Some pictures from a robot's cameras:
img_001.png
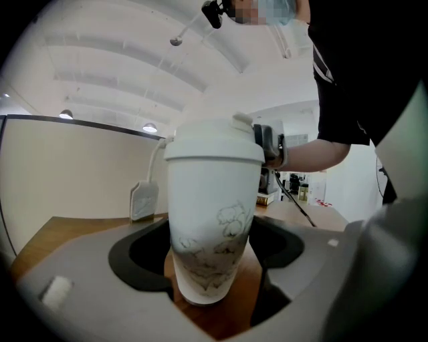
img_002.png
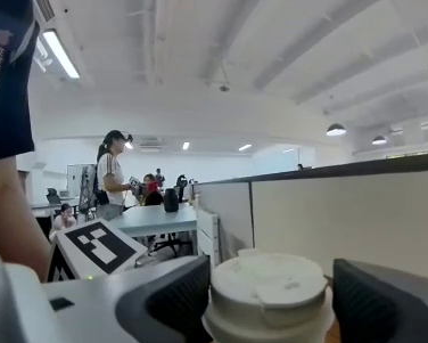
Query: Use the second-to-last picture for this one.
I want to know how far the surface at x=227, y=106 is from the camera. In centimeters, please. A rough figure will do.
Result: about 245cm
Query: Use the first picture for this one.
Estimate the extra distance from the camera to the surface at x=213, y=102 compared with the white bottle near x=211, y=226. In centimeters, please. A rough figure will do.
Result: about 275cm
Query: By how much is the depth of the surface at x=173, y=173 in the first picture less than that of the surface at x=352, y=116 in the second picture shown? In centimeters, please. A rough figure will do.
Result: 416cm
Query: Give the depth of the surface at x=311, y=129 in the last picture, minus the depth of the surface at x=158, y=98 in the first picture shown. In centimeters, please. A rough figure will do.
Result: 146cm
